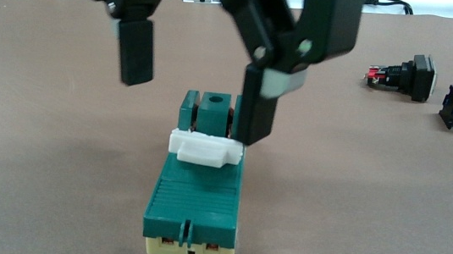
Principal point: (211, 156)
From the gripper camera's point of view, where exactly is the white lever? Please answer with x, y, z in meters using the axes x forward, y right, z down.
=> (0.164, -0.001, -0.003)
Measured from the camera, what are the coordinates of the switch along x forward, y right, z down? Please use meters.
=> (0.157, -0.008, 0.023)
